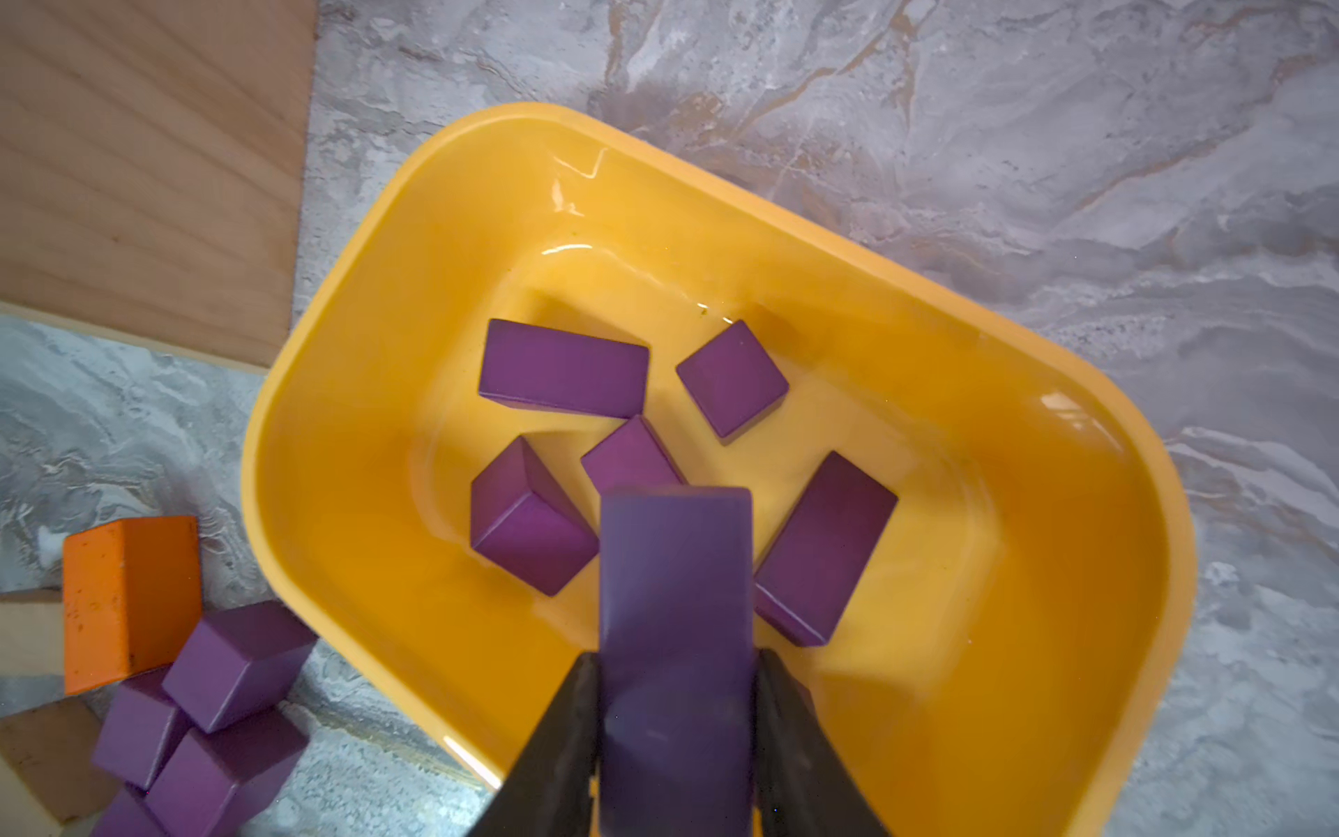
[request] camera to the purple cube located at x=816, y=559 distance pls
[reply] 0.164 m
[request] how long is the purple bar located at x=555, y=370 actually, not in the image
[reply] 0.064 m
[request] Measure the width of the purple bar located at x=555, y=370 from the image.
[reply] 0.030 m
[request] What's the biggest dimension of the purple cube located at x=816, y=559?
[reply] 0.061 m
